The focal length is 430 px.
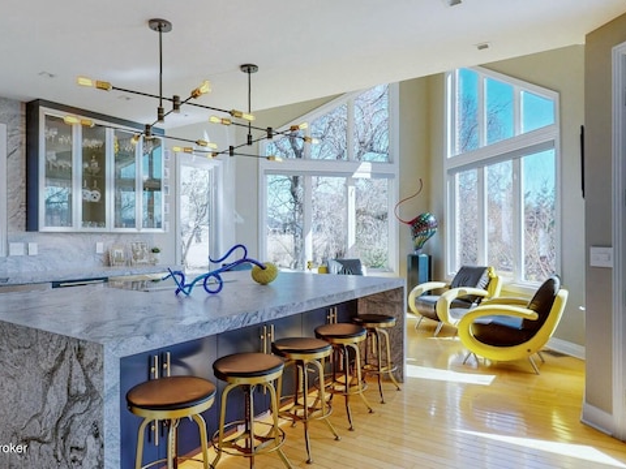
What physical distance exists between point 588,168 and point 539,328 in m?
1.62

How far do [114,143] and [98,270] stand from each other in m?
1.40

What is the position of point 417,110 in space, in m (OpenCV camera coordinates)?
(1.74, -2.06, 7.17)

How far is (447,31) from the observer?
9.42ft

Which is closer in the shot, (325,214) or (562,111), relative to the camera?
(562,111)

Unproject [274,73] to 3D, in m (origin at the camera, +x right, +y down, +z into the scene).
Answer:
(-0.32, -1.35, 3.65)

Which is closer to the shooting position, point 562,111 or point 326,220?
point 562,111

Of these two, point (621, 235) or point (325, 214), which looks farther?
point (325, 214)

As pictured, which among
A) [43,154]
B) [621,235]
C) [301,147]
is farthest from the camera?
[301,147]

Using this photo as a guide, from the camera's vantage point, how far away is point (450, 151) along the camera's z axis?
6762 millimetres

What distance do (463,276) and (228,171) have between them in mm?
3617

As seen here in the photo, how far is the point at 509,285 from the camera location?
5.49 meters

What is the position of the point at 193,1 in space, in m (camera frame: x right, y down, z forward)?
(-0.67, -1.31, 2.46)

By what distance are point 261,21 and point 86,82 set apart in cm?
110

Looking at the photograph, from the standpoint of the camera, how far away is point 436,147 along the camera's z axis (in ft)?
23.2

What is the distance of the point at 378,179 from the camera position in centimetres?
711

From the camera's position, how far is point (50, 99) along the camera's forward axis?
13.9 feet

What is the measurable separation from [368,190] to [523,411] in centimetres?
460

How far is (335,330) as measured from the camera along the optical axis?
2.96 meters

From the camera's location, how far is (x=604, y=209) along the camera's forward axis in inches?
106

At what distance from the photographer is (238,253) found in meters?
6.32

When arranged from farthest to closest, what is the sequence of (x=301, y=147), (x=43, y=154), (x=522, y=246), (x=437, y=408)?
(x=301, y=147) > (x=522, y=246) > (x=43, y=154) > (x=437, y=408)

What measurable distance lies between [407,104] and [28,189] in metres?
5.42
